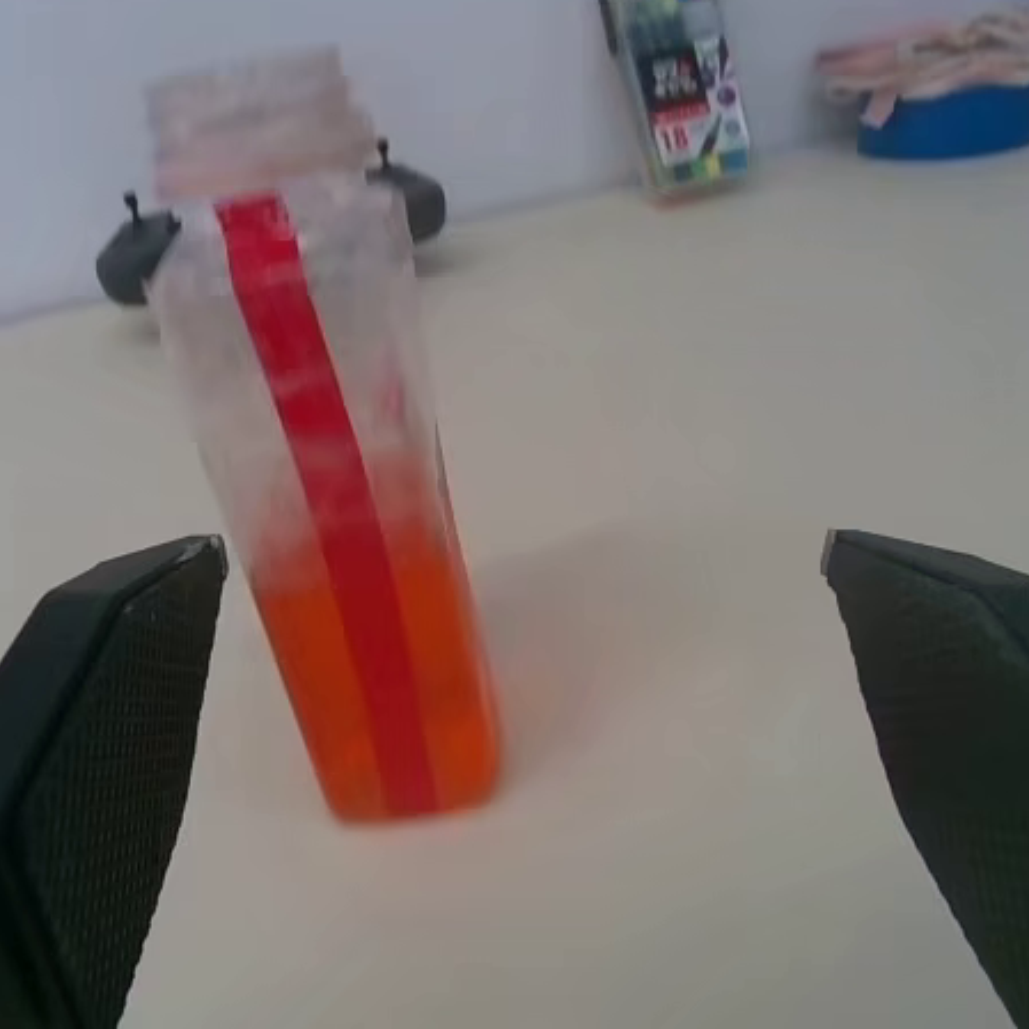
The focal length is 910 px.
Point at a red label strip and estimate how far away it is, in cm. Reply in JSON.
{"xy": [266, 273], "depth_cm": 14.3}
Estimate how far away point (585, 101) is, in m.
0.643
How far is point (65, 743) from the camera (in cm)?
6.4
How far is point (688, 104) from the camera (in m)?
0.588
